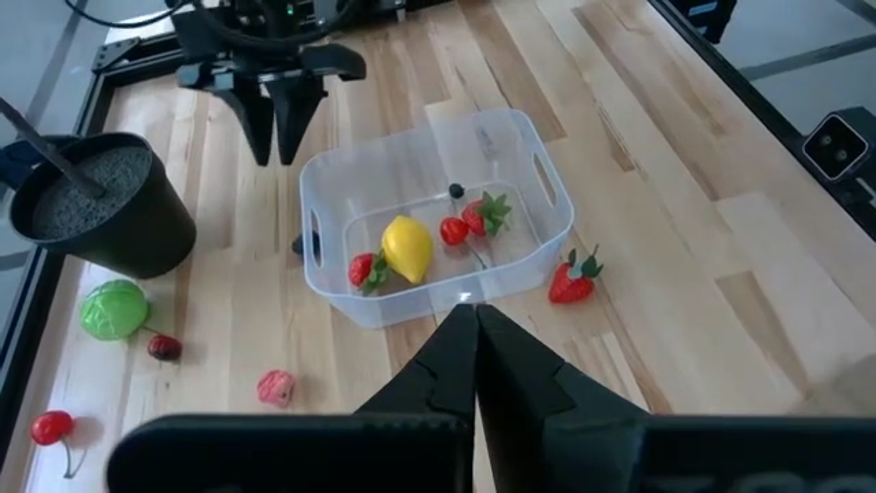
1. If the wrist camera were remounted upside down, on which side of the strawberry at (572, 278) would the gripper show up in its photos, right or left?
Right
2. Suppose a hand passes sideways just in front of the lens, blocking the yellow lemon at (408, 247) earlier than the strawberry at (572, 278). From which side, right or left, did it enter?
Left
